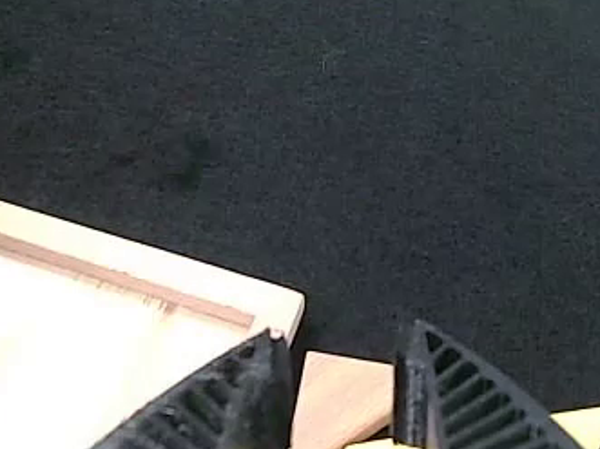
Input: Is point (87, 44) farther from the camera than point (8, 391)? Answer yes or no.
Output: Yes
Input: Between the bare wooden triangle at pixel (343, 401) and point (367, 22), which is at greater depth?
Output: Point (367, 22)
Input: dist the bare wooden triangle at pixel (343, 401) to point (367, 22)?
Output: 133 mm
